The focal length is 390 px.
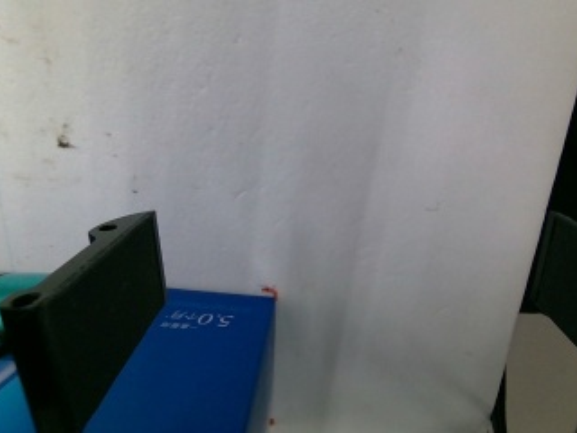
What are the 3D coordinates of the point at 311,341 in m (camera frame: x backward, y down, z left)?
(-0.236, 0.076, -0.014)

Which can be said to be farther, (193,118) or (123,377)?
(193,118)

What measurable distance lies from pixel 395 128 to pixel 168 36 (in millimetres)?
119

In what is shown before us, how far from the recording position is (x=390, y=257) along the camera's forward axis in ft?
0.708

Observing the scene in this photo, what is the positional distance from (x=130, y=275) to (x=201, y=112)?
0.132 metres

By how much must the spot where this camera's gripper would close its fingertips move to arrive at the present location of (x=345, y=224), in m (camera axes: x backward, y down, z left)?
(-0.099, -0.003, -0.014)

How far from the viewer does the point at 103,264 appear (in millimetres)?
76

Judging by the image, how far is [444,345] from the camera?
0.230 m

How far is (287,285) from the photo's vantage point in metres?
0.226

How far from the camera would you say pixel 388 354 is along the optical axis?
235mm

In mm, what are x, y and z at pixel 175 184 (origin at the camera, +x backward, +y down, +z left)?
(-213, -17, 60)

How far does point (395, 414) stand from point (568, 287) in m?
0.199

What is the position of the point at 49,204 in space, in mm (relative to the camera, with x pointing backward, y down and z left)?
(-223, -6, 131)

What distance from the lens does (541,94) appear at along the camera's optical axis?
0.184 meters

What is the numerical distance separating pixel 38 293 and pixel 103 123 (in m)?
0.164

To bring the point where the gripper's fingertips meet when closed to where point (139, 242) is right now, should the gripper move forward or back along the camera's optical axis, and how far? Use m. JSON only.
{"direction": "back", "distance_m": 0.022}

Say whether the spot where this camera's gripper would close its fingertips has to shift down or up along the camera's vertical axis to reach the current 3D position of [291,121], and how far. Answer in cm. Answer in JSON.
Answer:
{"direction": "up", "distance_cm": 5.5}

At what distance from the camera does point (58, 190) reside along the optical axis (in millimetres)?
220

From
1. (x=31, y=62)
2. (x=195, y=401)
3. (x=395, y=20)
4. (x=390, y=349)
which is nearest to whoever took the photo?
(x=195, y=401)

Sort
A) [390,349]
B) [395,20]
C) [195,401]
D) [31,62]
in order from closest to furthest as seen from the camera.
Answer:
[195,401] → [395,20] → [31,62] → [390,349]

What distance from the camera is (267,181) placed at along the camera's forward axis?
208mm

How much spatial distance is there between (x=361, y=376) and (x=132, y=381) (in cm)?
13.8

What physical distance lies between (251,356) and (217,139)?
108 mm

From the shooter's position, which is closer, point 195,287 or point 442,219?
point 442,219

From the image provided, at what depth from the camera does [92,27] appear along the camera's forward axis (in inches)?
7.60

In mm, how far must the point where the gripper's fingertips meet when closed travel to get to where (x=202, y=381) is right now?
94

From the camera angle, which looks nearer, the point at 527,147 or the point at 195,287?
the point at 527,147
